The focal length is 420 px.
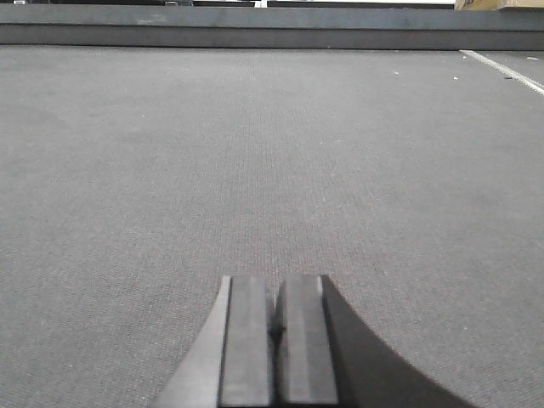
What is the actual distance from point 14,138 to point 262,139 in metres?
0.290

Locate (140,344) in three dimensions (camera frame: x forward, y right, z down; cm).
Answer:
(25.1, -7.8, 9.2)

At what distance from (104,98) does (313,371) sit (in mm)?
631

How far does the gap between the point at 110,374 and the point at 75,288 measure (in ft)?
0.243

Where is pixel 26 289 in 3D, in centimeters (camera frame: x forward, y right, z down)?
(29.0, -16.8, 6.8)

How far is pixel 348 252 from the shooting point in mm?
328

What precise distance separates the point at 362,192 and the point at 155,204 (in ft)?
0.642

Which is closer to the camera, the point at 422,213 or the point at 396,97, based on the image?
the point at 422,213

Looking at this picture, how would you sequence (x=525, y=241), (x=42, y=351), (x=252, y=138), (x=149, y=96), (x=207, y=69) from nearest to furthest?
(x=42, y=351), (x=525, y=241), (x=252, y=138), (x=149, y=96), (x=207, y=69)

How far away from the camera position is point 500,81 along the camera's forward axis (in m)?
0.702

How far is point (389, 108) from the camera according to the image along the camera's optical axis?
1.997 ft

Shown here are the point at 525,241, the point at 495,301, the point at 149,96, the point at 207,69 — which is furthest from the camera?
the point at 207,69

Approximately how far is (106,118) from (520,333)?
1.690 feet

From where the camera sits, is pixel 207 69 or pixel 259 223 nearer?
pixel 259 223

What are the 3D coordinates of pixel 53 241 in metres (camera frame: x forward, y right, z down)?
(0.337, -0.174, 0.041)

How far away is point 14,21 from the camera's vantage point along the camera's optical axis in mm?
829

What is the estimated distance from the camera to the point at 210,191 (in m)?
0.407

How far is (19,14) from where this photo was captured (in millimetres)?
831

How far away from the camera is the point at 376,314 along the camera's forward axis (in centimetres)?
27.7

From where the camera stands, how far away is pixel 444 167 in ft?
1.476

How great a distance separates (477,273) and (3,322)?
32.0 cm

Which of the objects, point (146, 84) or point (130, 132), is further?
point (146, 84)

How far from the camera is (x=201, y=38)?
2.776 feet
